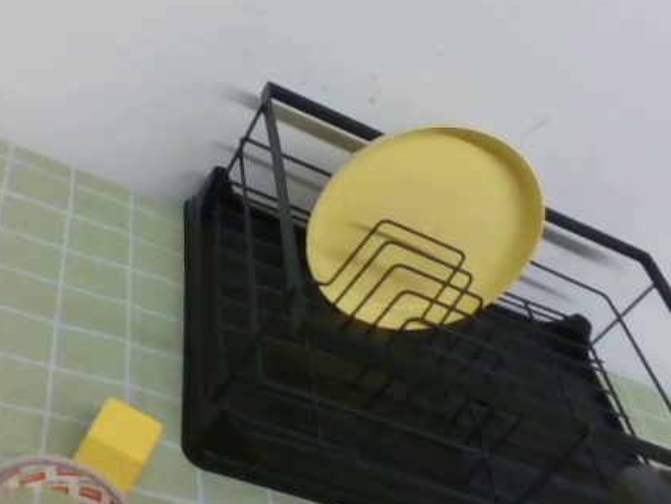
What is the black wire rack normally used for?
Holding dishes while they dry
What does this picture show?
It shows a tilted view of a yellow plate in a black dish rack, with a yellow block nearby on a green tile-patterned surface.
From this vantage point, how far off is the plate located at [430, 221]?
772 mm
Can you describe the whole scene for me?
A black wire dish rack sits on a black tray, with a yellow plate standing in it. The surface beneath has a pale green tile pattern with white lines, and a plain white surface is behind the rack. A yellow block and part of a round item with an orange and white pattern are near the lower left corner.
